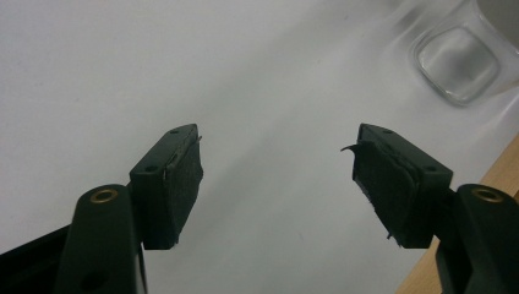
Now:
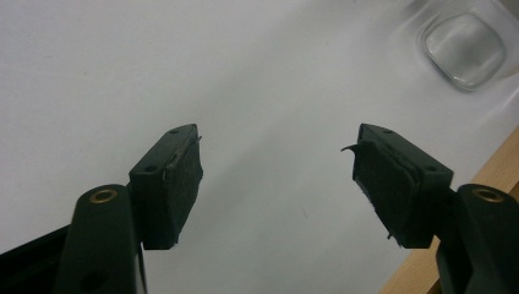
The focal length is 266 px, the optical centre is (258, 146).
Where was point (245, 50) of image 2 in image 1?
[237, 71]
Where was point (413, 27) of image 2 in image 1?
[405, 43]
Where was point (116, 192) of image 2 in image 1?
on the gripper
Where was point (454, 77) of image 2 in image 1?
[447, 92]
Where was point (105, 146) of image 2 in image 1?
[99, 172]
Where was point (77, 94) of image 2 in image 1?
[70, 120]
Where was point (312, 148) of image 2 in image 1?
[307, 169]
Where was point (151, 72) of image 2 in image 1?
[143, 96]
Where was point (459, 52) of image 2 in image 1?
[452, 66]
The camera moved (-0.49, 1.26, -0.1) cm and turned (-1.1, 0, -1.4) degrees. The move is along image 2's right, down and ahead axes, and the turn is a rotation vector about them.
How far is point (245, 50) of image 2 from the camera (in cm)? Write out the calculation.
Same point in image 1: (237, 71)
Lens distortion: small
Without the rotation = (237, 71) rotated by (1.1, 0, 1.4) degrees = (239, 65)
Parallax in y = 65 - 50 = 15 px
Pixels from centre = 65 - 146 = -81 px
Depth = (focal length * move down - pixels from centre * move ahead) / parallax = (266 * 1.26 - (-81) * (-0.1)) / 15 = (335.16 - 8.1) / 15 = 327.06 / 15 = 21.8 cm
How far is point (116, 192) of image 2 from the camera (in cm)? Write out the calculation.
Same point in image 1: it moves with the camera, so can't triangulate
Depth ~ 7.3 cm
